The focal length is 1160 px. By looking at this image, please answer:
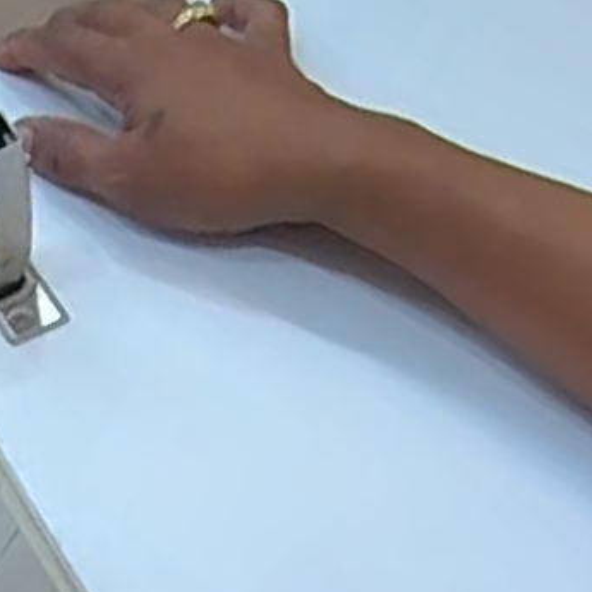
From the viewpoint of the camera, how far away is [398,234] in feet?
1.295

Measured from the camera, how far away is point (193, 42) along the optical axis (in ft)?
1.466

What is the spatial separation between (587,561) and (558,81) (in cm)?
30.1

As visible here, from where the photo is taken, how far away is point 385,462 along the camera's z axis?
1.272 feet

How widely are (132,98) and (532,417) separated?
0.181 m

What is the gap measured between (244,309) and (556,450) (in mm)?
117

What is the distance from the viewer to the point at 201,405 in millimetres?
390

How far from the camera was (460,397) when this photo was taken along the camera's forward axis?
15.94 inches

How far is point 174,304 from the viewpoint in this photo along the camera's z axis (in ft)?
1.362

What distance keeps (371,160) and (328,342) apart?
0.220 feet

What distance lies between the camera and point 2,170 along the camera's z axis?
0.369 metres

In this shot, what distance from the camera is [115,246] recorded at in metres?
0.430

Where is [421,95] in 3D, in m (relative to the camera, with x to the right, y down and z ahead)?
(0.066, -0.107, 0.615)

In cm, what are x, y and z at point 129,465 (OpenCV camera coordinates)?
(-5.4, 5.5, 37.2)

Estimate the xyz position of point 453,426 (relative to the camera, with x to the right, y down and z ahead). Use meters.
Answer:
(0.053, 0.044, 0.398)

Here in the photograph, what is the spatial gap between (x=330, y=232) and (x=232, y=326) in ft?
0.158

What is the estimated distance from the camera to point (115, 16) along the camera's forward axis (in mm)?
465

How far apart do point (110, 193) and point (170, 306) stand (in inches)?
1.89
